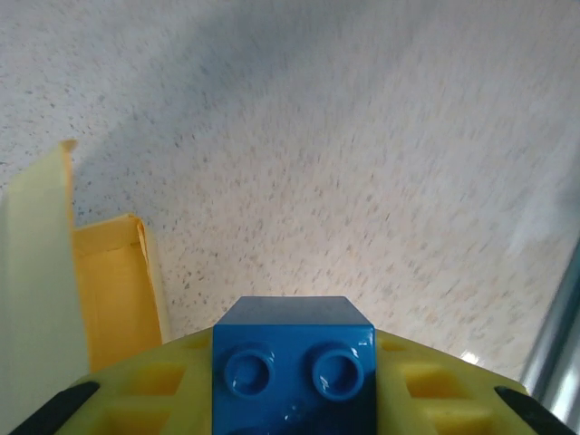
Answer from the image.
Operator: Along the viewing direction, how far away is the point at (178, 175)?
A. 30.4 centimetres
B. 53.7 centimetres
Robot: A.
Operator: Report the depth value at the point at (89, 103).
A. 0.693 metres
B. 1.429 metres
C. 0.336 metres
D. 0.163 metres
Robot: C.
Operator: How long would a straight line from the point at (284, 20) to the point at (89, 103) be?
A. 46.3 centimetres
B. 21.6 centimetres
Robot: B.
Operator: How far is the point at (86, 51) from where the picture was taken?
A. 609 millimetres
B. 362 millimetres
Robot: B.
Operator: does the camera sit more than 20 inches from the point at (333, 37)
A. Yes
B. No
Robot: B.
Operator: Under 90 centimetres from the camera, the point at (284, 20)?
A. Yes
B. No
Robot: A.
